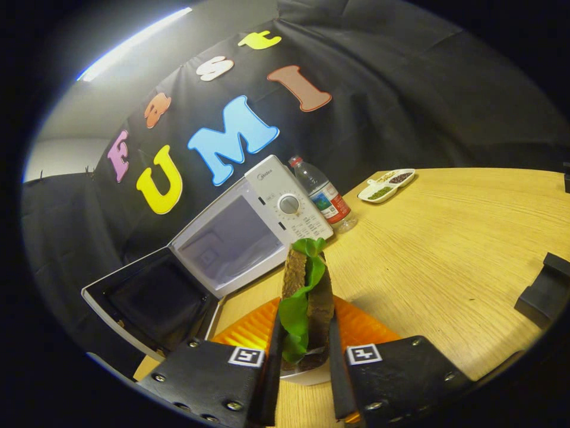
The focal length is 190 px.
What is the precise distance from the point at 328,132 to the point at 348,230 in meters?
0.465

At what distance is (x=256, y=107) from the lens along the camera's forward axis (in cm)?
65.3

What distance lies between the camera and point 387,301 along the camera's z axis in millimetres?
168

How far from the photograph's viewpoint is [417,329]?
109 mm

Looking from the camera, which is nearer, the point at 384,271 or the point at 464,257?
the point at 464,257

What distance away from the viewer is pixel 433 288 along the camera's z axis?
0.451ft

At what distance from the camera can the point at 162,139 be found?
2.473 feet

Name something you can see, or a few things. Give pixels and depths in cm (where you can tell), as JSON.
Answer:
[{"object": "water bottle", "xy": [324, 193]}, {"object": "sandwich", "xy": [307, 297]}, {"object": "divided condiment dish", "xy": [388, 184], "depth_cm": 45.0}, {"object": "white microwave", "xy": [253, 226], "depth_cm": 45.8}, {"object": "small dish", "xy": [306, 375]}, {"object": "wooden table", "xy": [455, 249], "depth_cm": 15.2}]

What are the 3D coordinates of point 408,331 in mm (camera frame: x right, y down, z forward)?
(106, 119, 114)

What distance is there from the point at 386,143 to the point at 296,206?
1.764 ft

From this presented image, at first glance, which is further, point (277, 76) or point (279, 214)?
point (277, 76)

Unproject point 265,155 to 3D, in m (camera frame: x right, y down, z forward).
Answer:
(-0.075, -0.247, 0.688)

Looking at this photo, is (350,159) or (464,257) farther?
(350,159)

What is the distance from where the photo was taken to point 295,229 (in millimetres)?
411

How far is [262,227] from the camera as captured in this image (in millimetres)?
458

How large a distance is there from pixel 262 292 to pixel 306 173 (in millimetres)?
315

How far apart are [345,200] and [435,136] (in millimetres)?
460

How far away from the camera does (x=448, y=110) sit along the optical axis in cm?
36.2
